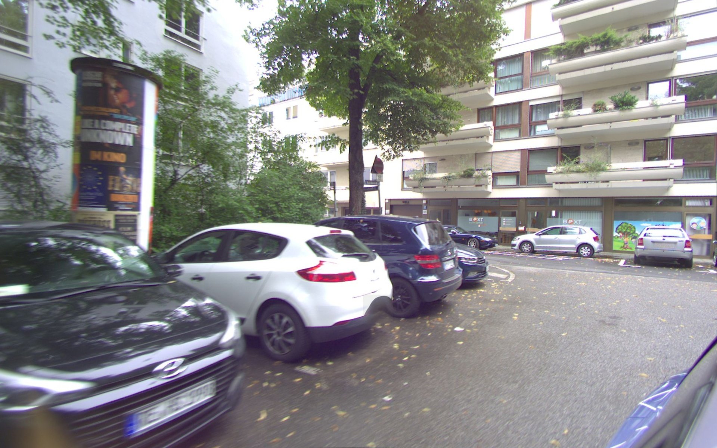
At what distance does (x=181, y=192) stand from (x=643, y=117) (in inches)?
830

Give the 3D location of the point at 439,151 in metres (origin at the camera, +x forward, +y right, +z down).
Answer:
(24.85, 5.76, -4.38)

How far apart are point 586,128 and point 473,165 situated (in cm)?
571

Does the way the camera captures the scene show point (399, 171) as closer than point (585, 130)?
No

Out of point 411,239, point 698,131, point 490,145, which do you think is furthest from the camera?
point 490,145

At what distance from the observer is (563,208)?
20.6 meters

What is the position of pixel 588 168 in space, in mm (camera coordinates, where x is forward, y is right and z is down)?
(18143, 11477, -2399)

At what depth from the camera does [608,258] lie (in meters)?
15.5

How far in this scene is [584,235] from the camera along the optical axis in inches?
663

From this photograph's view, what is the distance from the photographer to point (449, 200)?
27.6m

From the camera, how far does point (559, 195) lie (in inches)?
806

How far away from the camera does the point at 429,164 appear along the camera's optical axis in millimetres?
25880

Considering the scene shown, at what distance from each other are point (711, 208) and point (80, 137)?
2343 centimetres

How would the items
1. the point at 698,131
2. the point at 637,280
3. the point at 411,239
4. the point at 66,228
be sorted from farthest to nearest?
the point at 698,131 > the point at 637,280 > the point at 411,239 > the point at 66,228

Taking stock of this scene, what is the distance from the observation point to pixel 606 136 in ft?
62.8

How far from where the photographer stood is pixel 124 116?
6.78m

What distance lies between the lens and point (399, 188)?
2677 centimetres

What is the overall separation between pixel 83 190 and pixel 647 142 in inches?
1019

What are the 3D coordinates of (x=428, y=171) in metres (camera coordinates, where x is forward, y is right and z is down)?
(23.57, 4.73, -2.95)

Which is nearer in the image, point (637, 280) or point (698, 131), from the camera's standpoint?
point (637, 280)

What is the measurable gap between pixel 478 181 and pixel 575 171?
4915 mm

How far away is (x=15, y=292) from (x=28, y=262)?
368 mm

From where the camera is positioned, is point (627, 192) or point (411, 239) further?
point (627, 192)
